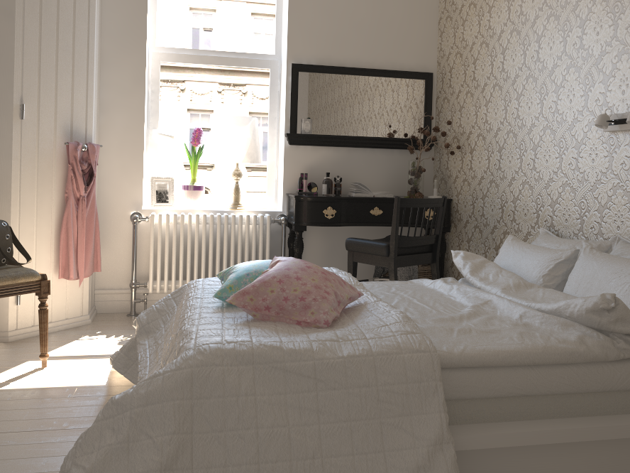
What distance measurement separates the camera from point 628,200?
8.48ft

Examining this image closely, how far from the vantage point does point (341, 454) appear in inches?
65.2

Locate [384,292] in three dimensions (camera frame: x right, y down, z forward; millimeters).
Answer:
(293, 236, 2677)

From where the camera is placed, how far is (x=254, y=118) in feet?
14.1

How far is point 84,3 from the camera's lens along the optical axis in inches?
145

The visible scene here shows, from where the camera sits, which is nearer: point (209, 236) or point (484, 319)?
point (484, 319)

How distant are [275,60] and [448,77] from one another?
49.8 inches

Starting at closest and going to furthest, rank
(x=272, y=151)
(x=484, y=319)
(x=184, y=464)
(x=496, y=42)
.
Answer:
(x=184, y=464)
(x=484, y=319)
(x=496, y=42)
(x=272, y=151)

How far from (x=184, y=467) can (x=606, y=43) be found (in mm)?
2409

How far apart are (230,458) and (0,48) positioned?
278 cm

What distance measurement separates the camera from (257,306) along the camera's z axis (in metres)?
2.04

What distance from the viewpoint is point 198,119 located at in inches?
176

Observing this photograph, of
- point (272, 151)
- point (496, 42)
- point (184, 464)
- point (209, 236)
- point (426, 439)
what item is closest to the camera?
point (184, 464)

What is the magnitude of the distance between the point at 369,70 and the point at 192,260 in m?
1.83

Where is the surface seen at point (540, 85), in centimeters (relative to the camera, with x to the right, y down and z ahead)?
(118, -79, 321)

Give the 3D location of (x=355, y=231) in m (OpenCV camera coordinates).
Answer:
(0.30, -0.04, 4.55)

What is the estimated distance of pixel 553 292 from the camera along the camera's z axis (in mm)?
2357

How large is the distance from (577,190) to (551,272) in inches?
21.4

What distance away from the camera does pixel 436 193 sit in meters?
4.32

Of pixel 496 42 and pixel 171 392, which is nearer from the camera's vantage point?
pixel 171 392

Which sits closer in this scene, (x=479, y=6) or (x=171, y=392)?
(x=171, y=392)

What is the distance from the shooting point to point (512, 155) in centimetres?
350

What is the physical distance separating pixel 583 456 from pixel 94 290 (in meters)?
3.23
